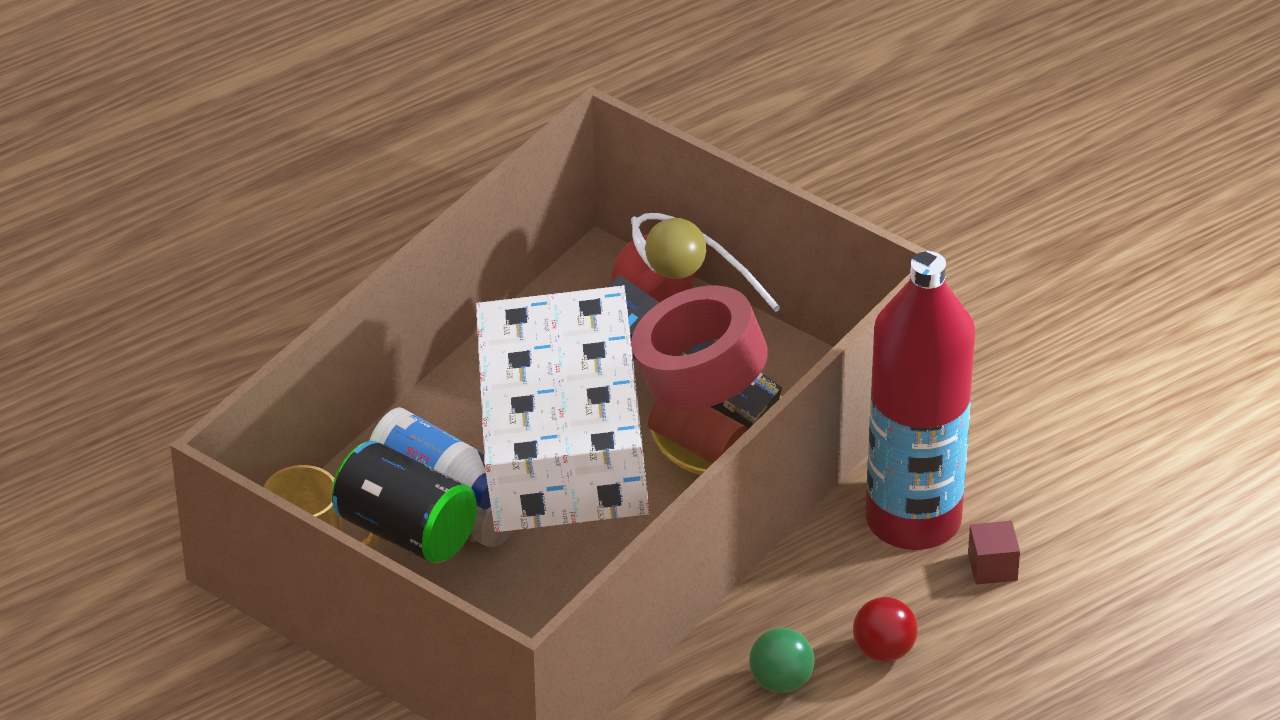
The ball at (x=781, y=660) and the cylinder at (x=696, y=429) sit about 0.27 metres from each other.
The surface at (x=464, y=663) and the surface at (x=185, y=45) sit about 1.00 metres from each other.
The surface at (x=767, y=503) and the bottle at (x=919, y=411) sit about 0.17 metres from each other.
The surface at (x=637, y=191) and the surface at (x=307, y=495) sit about 0.48 metres from each other.
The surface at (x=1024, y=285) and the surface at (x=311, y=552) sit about 0.82 metres from each other.
